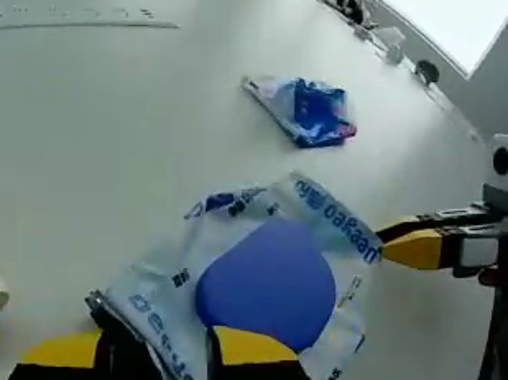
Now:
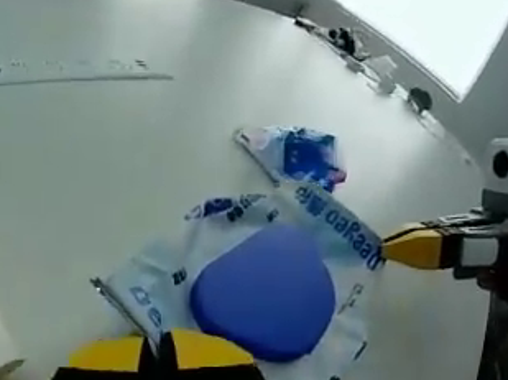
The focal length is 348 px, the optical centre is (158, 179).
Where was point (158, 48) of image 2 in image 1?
[164, 1]
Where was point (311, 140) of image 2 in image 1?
[321, 92]
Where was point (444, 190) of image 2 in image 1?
[450, 168]
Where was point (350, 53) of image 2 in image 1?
[358, 22]
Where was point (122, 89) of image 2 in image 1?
[126, 35]
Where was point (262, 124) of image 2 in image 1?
[271, 73]
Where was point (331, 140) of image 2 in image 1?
[341, 94]
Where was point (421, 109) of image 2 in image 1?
[429, 81]
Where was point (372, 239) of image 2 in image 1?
moved
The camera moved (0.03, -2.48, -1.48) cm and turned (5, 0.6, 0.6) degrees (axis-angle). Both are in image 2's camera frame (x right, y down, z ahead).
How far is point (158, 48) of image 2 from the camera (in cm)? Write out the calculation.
Match in image 1: (164, 1)
Lens distortion: too large to triangulate
Depth ≈ 52.1 cm
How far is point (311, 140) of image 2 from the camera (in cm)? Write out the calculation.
Match in image 1: (321, 92)
Lens distortion: too large to triangulate
Depth ≈ 40.0 cm
